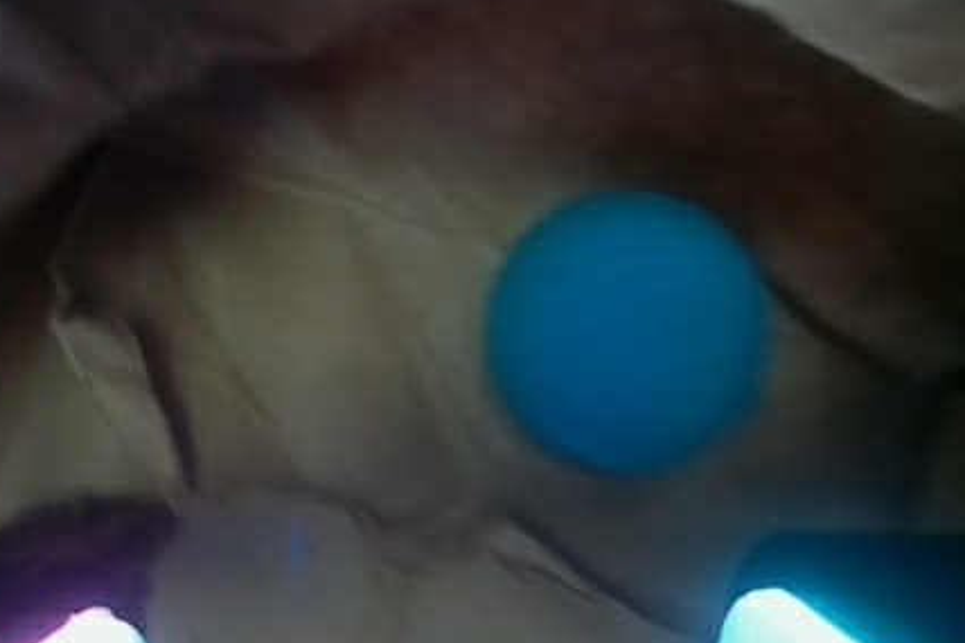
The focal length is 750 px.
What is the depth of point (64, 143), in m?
0.12
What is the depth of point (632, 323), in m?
0.10
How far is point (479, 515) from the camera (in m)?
0.12
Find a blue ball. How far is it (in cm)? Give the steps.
Pixel: (627, 332)
Edges: (485, 333), (767, 333)
Span in pixels = 767 − 485 = 282 px
Actual span ≈ 4.0 cm
Distance = focal length × actual span ÷ span in pixels = 750 × 4.0 ÷ 282 = 10.6 cm
